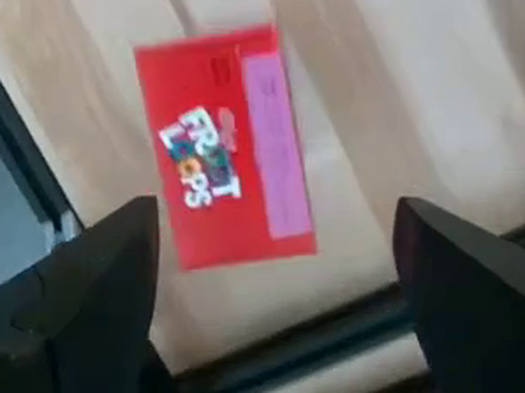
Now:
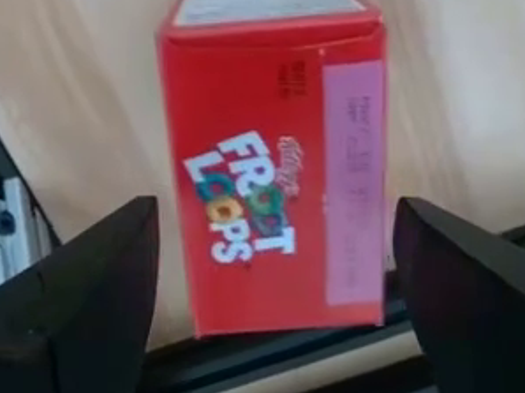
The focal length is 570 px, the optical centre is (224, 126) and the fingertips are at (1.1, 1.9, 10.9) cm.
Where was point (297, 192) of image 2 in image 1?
[236, 149]
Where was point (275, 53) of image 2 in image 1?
[207, 52]
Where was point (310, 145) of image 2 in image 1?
[240, 113]
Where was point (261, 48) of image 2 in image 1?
[197, 50]
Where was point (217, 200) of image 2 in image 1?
[183, 159]
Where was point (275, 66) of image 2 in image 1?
[208, 61]
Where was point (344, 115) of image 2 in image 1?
[259, 90]
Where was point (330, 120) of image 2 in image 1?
[250, 95]
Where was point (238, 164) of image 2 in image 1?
[194, 132]
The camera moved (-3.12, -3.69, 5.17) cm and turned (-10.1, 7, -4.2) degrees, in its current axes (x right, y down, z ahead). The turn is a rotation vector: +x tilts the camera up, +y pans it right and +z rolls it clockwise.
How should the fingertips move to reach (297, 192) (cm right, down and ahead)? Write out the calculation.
Same point in image 1: (236, 149)
Lens distortion: small
With the camera's turn undone = (236, 149) rotated by (10.1, -7, 4.2) degrees = (168, 46)
Disparity in y = 46 − 192 = -146 px
Pixels from centre = 46 − 126 = -80 px
Depth = (focal length × move down − pixels from centre × move ahead) ÷ disparity = (570 × (-3.69) − (-80) × 5.17) ÷ (-146) = (-2103.3 − (-413.6)) ÷ (-146) = -1689.7 ÷ (-146) = 11.6 cm
Right of the camera = (x − centre x) × depth ÷ focal length = (297 − 224) × 11.6 ÷ 570 = 1.5 cm
Down from the camera = (y − centre y) × depth ÷ focal length = (192 − 126) × 11.6 ÷ 570 = 1.3 cm
From the fingertips = (right, down, depth) − fingertips = (1.5, 1.3, 11.6) − (1.1, 1.9, 10.9) = (0.4, -0.6, 0.7) cm
Would closing now pinch that exact spot? maybe
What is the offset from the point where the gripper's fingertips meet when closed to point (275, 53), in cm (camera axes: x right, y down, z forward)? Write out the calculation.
Same point in image 1: (207, 52)
Lens distortion: small
With the camera's turn undone = (207, 52) rotated by (10.1, -7, 4.2) degrees = (144, -59)
Disparity in x = 144 − 275 = -131 px
Pixels from centre = 144 − 224 = -80 px
Depth = (focal length × move right − pixels from centre × move ahead) ÷ disparity = (570 × (-3.12) − (-80) × 5.17) ÷ (-131) = (-1778.4 − (-413.6)) ÷ (-131) = -1364.8 ÷ (-131) = 10.4 cm
Right of the camera = (x − centre x) × depth ÷ focal length = (275 − 224) × 10.4 ÷ 570 = 0.9 cm
Down from the camera = (y − centre y) × depth ÷ focal length = (53 − 126) × 10.4 ÷ 570 = -1.3 cm
From the fingertips = (right, down, depth) − fingertips = (0.9, -1.3, 10.4) − (1.1, 1.9, 10.9) = (-0.2, -3.2, -0.5) cm
Would closing now pinch that exact spot? no
